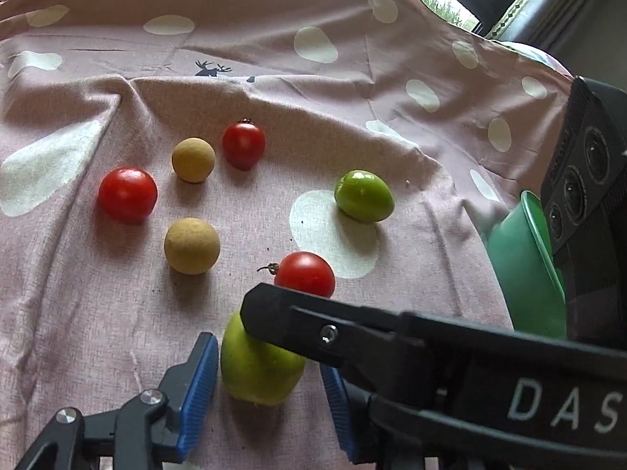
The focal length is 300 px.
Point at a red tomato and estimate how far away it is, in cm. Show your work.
Pixel: (305, 274)
Edges: (278, 265), (335, 279)
Apparent size = √((335 - 278)² + (279 - 265)²) = 59 px
True size ≈ 2.8 cm
Distance = focal length · true size / apparent size = 300 · 2.8 / 59 = 14.2 cm
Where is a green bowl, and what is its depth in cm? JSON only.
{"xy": [523, 266], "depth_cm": 17.3}
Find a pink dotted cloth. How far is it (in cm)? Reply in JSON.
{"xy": [31, 290], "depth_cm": 7.9}
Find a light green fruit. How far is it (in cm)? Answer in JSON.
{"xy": [260, 369], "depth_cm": 9.9}
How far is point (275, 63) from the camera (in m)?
0.284
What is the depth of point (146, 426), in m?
0.066
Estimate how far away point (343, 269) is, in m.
0.174
